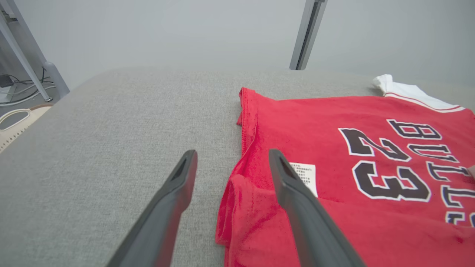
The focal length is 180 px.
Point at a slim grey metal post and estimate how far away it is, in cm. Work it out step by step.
Location: (314, 9)
Edges: (298, 31), (315, 36)
Size in the image = √((315 − 298)² + (36 − 31)²) = 18 px
True size ≈ 6.6 cm
Depth = focal length × true size ÷ size in the image = 180 × 6.6 ÷ 18 = 66.0 cm
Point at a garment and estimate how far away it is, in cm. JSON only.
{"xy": [386, 145], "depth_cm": 21.7}
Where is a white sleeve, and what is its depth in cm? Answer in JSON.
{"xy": [406, 92], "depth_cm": 30.1}
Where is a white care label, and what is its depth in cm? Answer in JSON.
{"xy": [304, 170], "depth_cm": 18.2}
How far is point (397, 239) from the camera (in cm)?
14.1
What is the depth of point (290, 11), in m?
0.60
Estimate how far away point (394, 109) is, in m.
0.27
